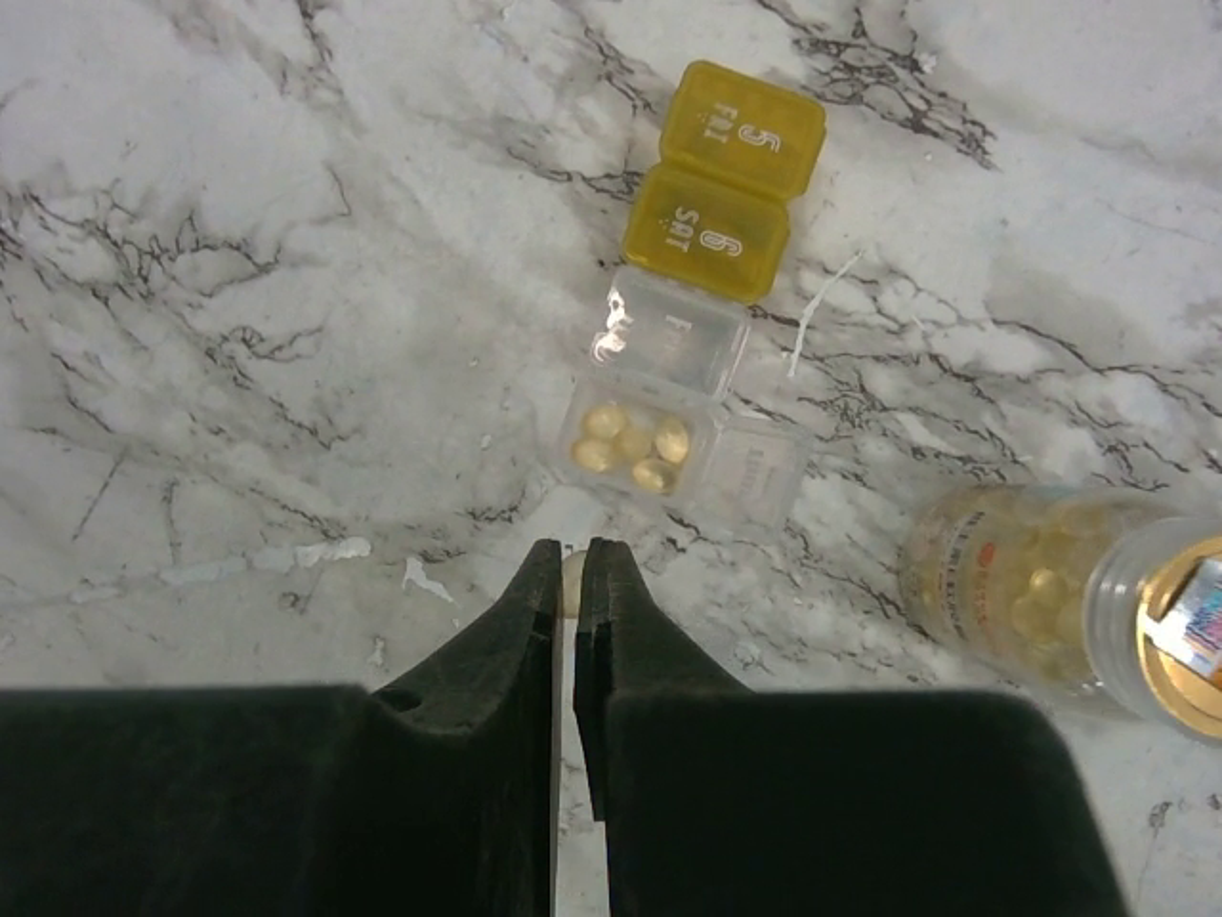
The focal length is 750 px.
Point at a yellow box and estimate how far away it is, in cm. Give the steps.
Pixel: (736, 128)
Edge pixels: (670, 105), (816, 157)
Span in pixels = sqrt((816 - 670)^2 + (157 - 105)^2) = 155 px
Real span ≈ 4.1 cm
Depth = focal length * real span / span in pixels = 750 * 4.1 / 155 = 19.8 cm
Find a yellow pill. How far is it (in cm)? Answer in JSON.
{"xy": [604, 421], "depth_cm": 20.8}
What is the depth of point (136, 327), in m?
0.22
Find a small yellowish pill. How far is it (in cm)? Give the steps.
Pixel: (655, 476)
Edge pixels: (633, 465), (674, 485)
Span in pixels = sqrt((674 - 633)^2 + (485 - 465)^2) = 46 px
Real span ≈ 1.3 cm
Depth = focal length * real span / span in pixels = 750 * 1.3 / 46 = 21.2 cm
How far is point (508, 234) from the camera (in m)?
0.22
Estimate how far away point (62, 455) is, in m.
0.22
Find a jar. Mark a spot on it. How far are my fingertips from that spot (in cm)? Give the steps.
Where the fingertips would meet: at (580, 554), depth ≈ 14.9 cm
Jar: at (1083, 593), depth ≈ 14.2 cm
Ahead = object depth - fingertip depth = 14.2 - 14.9 = -0.7 cm
Right of the fingertips ≈ 9.6 cm
Down from the fingertips ≈ 0.7 cm
Straight-line distance = sqrt(ahead^2 + right^2 + down^2) = sqrt((-0.7)^2 + 9.6^2 + 0.7^2) = 9.7 cm
